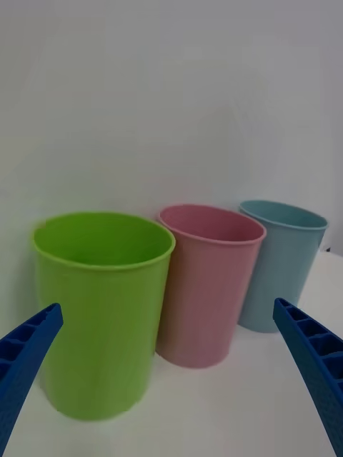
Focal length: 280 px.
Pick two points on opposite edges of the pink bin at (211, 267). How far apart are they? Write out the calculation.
Actual size ≈ 26.8 cm
Edge pixels: (168, 361), (217, 208)
Size in the image = √((217 − 168)² + (361 − 208)²) = 161 px
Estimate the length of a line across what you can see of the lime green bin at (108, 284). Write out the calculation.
Actual size ≈ 26.5 cm
Edge pixels: (103, 213), (108, 416)
Size in the image = √((108 − 103)² + (416 − 213)²) = 203 px
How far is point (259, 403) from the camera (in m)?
0.400
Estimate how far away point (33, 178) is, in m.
0.352
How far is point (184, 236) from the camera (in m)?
0.364
